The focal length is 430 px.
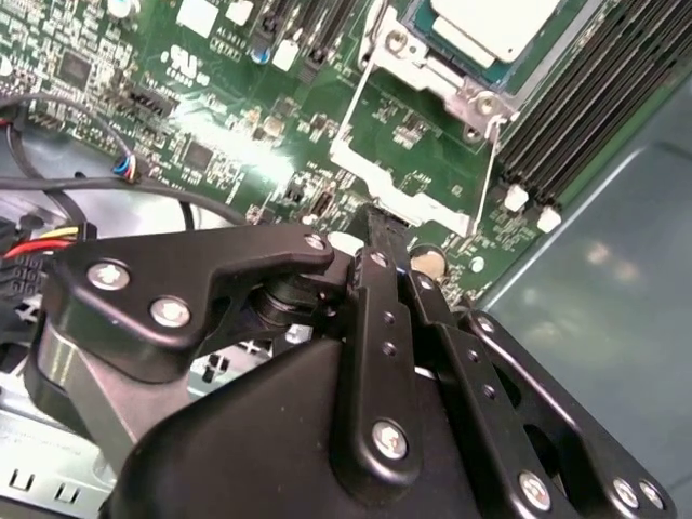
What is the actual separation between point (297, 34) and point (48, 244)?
0.129 metres

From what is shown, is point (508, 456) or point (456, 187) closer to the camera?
point (508, 456)

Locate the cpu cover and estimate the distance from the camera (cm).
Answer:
(428, 67), 17.2 cm

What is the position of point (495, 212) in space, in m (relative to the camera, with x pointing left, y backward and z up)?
(-0.075, -0.211, 0.022)

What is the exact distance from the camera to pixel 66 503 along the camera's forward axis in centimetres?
18.9

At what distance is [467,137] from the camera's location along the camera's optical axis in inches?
7.53

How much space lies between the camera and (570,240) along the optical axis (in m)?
0.200

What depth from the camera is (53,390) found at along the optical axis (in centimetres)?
7.4

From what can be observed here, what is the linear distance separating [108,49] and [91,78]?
0.015 meters

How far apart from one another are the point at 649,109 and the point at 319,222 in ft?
0.512

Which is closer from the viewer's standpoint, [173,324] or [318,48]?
[173,324]

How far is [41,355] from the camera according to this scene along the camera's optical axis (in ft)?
0.237

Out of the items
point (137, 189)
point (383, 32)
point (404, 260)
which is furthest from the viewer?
point (137, 189)

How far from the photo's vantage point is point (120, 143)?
0.176 m

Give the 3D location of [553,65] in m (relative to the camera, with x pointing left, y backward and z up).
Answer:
(-0.086, -0.176, 0.080)

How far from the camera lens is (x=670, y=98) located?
18.3 centimetres

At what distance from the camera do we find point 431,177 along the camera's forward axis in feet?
0.660

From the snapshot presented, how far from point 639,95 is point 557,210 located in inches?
2.27
